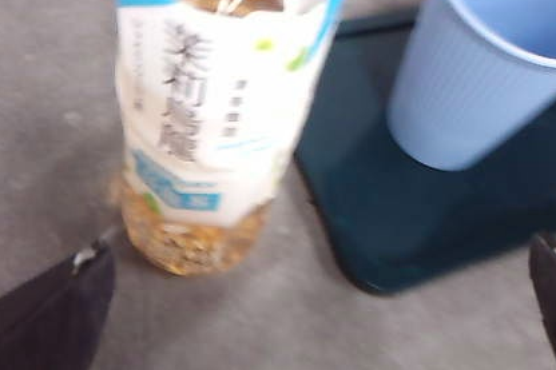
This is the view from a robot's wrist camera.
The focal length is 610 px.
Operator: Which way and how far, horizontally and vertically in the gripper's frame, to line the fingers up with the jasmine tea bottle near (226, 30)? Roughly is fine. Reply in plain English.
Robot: The in-plane displacement from the gripper axis to the jasmine tea bottle near (226, 30) amounts to 2cm left and 4cm up.
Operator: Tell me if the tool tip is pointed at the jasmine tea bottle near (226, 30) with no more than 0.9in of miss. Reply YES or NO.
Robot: NO
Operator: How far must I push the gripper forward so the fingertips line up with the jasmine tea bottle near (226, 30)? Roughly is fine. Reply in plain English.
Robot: The forward distance from the fingertips along the approach axis to the jasmine tea bottle near (226, 30) is 3cm.
